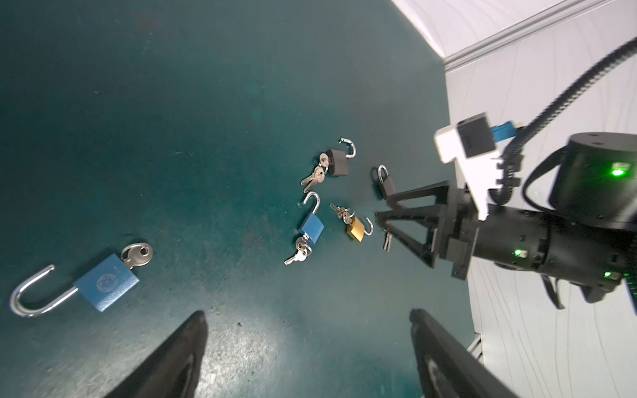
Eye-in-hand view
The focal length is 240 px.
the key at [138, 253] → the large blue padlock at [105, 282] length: 2.2 cm
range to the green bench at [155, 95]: 18.0 cm
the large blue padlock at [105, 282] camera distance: 14.5 cm
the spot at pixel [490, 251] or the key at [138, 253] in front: the key at [138, 253]
